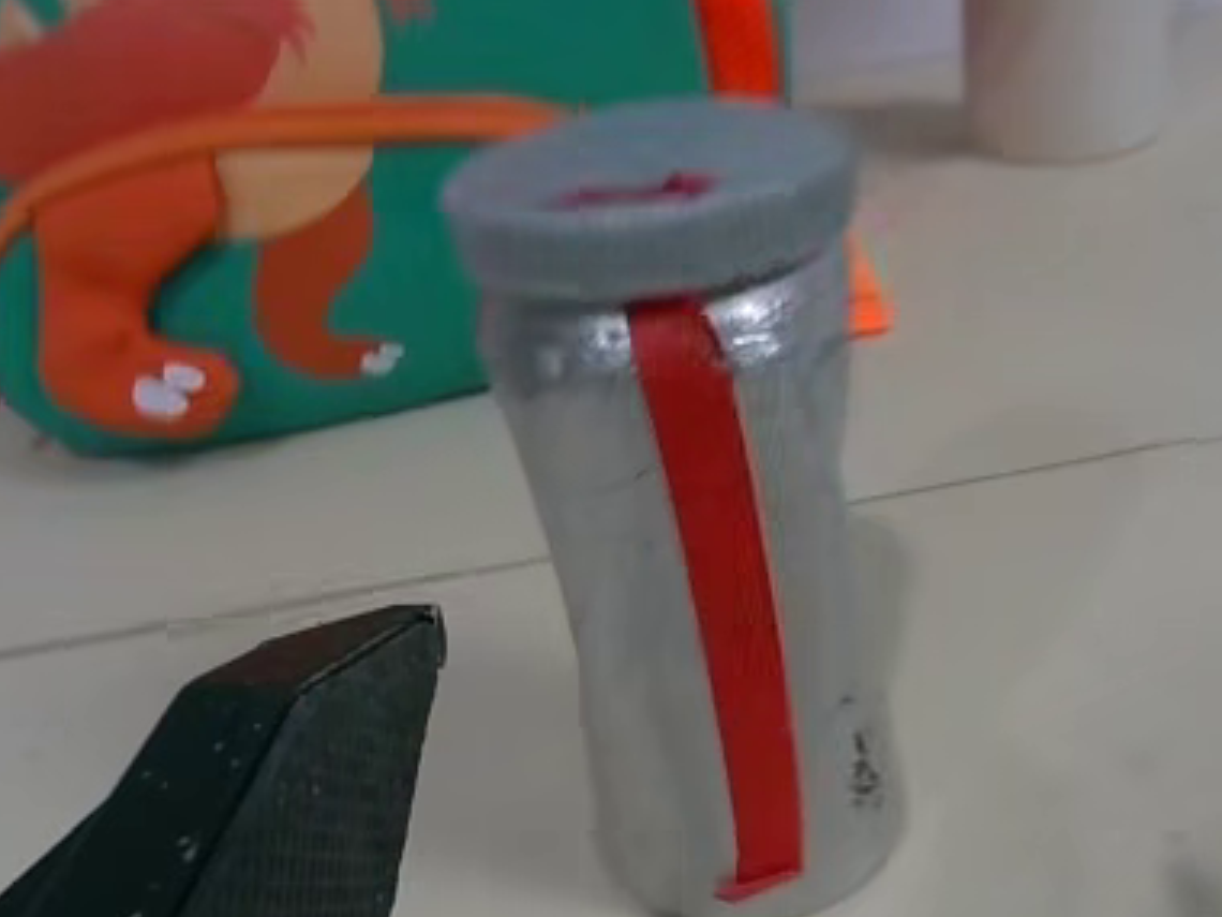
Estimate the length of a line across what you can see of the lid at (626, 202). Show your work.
Physical size ≈ 4.6 cm
Endpoints: (450, 224), (855, 175)
Apparent size = √((855 - 450)² + (224 - 175)²) = 408 px
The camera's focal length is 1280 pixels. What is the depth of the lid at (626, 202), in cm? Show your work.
Depth = focal length × physical size / apparent size = 1280 × 4.6 / 408 = 14.4 cm
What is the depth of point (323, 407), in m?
0.343
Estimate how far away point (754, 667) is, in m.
0.162
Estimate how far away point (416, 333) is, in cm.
33.5
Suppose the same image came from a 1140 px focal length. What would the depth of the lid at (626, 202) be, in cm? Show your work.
Depth = focal length × physical size / apparent size = 1140 × 4.6 / 408 = 12.9 cm
